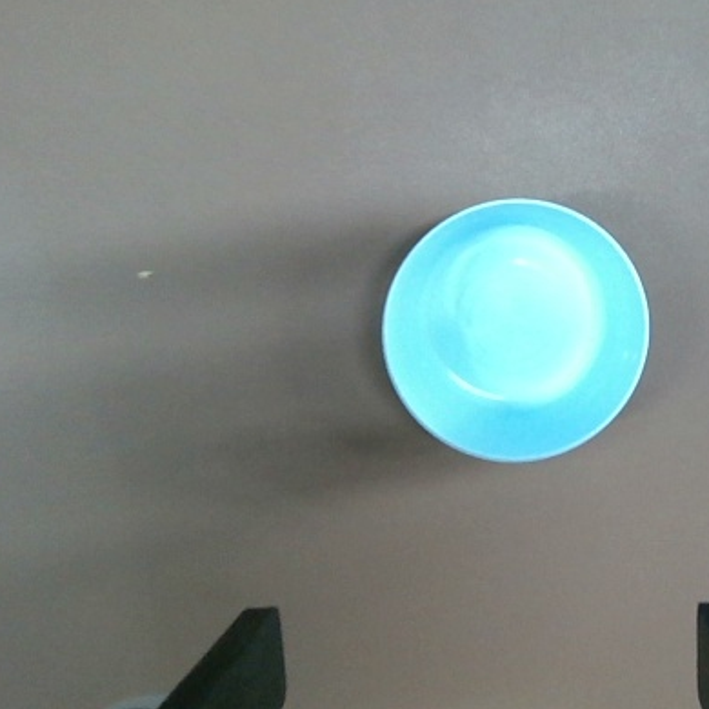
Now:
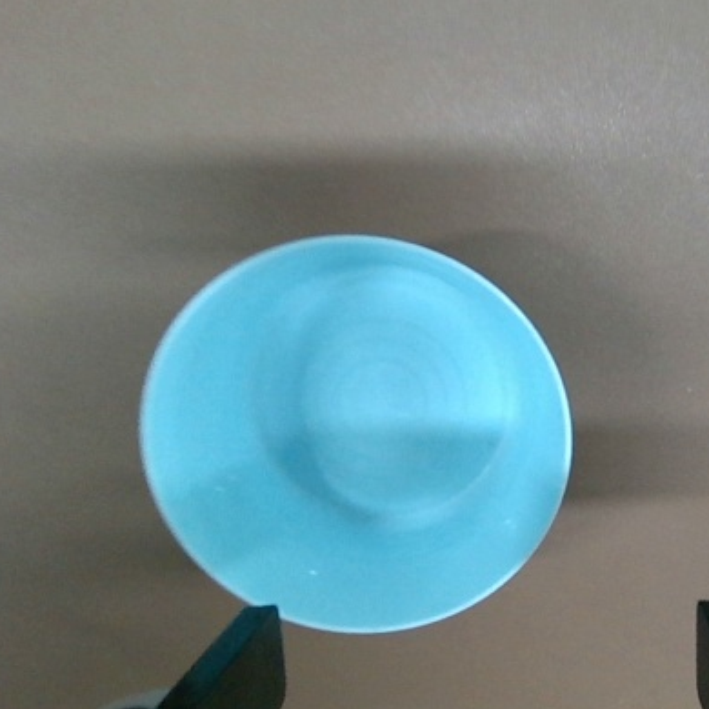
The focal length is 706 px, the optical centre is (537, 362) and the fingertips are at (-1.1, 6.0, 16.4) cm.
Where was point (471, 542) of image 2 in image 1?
[580, 406]
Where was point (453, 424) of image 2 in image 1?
[561, 332]
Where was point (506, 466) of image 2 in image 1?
[600, 356]
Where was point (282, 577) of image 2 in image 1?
[464, 428]
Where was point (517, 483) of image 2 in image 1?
[609, 366]
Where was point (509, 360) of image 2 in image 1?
[597, 282]
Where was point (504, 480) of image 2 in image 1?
[600, 366]
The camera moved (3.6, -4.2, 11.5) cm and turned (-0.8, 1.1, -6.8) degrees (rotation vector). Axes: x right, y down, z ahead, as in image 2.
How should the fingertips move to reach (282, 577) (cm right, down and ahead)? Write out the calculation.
Match in image 1: (464, 428)
Lens distortion: small
With the camera's turn undone = (464, 428) rotated by (0.8, -1.1, 6.8) degrees = (444, 408)
Disparity in y = 408 - 577 = -169 px
Pixels from centre = 408 - 362 = 46 px
Depth = (focal length * move down - pixels from centre * move ahead) / disparity = (706 * (-4.2) - 46 * 11.5) / (-169) = (-2965.2 - 529) / (-169) = -3494.2 / (-169) = 20.7 cm
Right of the camera = (x - centre x) * depth / focal length = (282 - 537) * 20.7 / 706 = -7.5 cm
Down from the camera = (y - centre y) * depth / focal length = (577 - 362) * 20.7 / 706 = 6.3 cm
From the fingertips = (right, down, depth) - fingertips = (-7.5, 6.3, 20.7) - (-1.1, 6.0, 16.4) = (-6.4, 0.3, 4.3) cm
Would the fingertips close on that exact spot? no
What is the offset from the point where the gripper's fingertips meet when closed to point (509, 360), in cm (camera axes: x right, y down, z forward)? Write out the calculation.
Match in image 1: (597, 282)
Lens distortion: small
With the camera's turn undone = (597, 282) rotated by (0.8, -1.1, 6.8) degrees = (593, 279)
Disparity in x = 593 - 509 = 84 px
Pixels from centre = 593 - 537 = 56 px
Depth = (focal length * move right - pixels from centre * move ahead) / disparity = (706 * 3.6 - 56 * 11.5) / 84 = (2541.6 - 644) / 84 = 1897.6 / 84 = 22.6 cm
Right of the camera = (x - centre x) * depth / focal length = (509 - 537) * 22.6 / 706 = -0.9 cm
Down from the camera = (y - centre y) * depth / focal length = (360 - 362) * 22.6 / 706 = -0.1 cm
From the fingertips = (right, down, depth) - fingertips = (-0.9, -0.1, 22.6) - (-1.1, 6.0, 16.4) = (0.2, -6.1, 6.2) cm
Would the fingertips close on that exact spot? no
